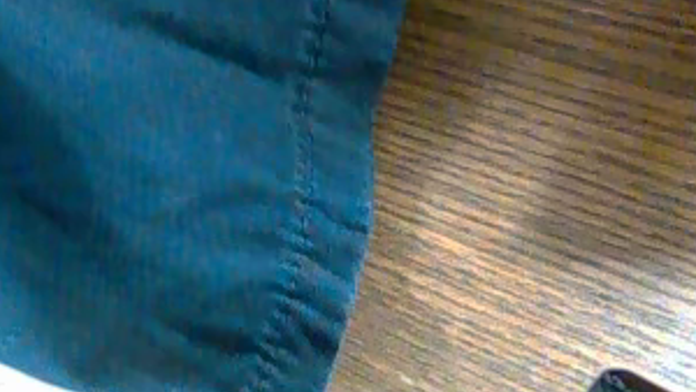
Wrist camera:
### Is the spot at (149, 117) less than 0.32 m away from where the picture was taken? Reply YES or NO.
YES

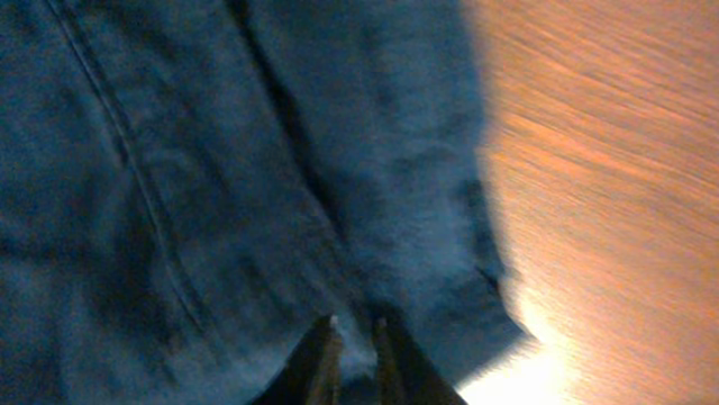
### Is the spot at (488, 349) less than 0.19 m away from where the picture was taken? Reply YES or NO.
YES

